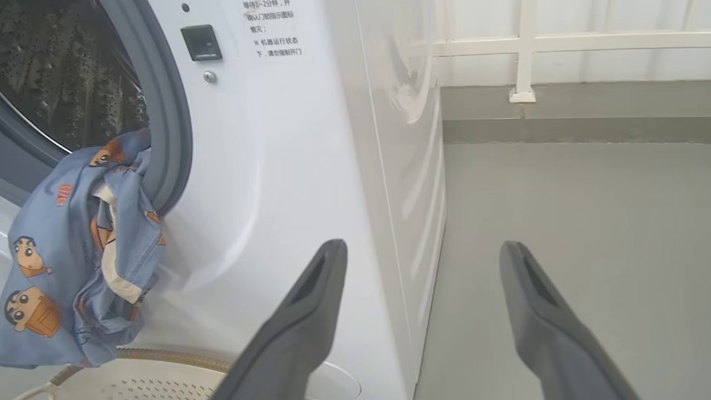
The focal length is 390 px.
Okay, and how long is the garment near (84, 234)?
20.8 cm
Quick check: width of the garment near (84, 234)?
13.7 cm
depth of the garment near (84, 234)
34.6 cm
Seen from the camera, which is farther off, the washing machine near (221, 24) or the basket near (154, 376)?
the basket
